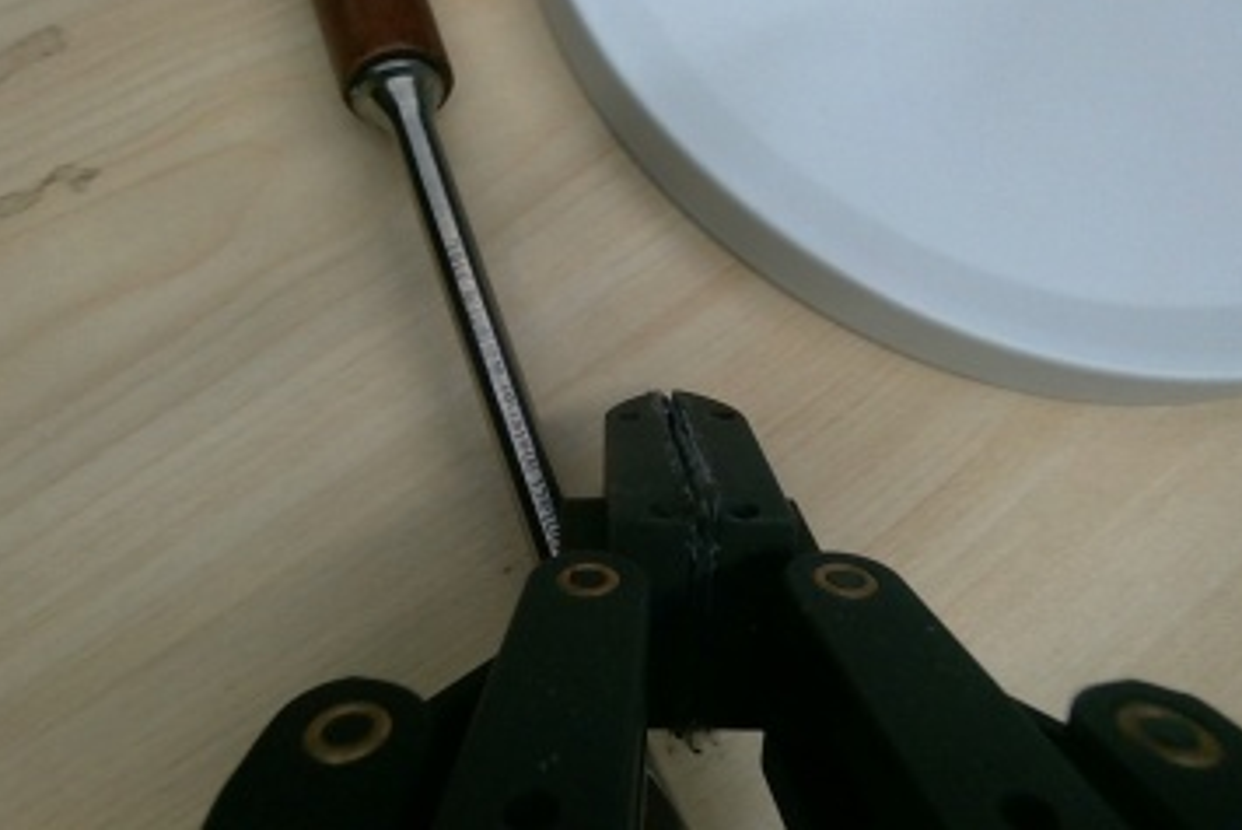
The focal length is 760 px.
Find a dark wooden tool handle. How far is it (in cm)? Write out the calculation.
Location: (397, 33)
Edge pixels: (328, 42), (440, 38)
Apparent size = √((440 − 328)² + (42 − 38)²) = 112 px
Physical size ≈ 1.8 cm
Distance = focal length × physical size / apparent size = 760 × 1.8 / 112 = 12.2 cm
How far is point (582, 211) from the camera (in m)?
0.12
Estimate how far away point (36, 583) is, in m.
0.10
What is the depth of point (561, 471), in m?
0.12
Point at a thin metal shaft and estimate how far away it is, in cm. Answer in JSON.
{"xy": [397, 92], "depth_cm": 10.5}
